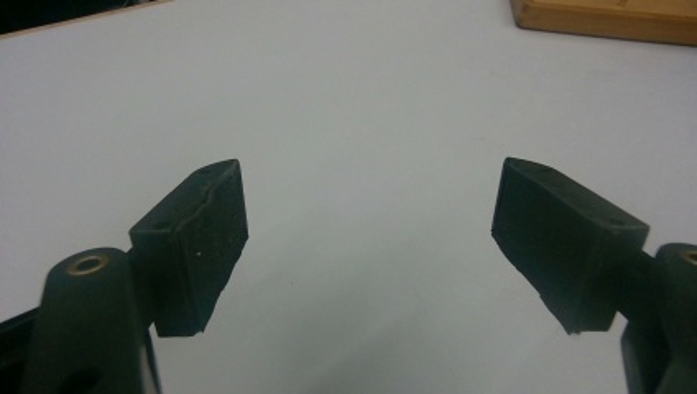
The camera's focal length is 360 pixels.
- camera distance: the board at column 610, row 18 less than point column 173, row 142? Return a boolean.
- False
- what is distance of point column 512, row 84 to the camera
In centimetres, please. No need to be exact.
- Around 27 centimetres.
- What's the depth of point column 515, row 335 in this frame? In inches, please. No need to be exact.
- Around 6 inches.
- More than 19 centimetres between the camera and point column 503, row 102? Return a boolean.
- True
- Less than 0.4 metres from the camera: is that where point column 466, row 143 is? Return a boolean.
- True
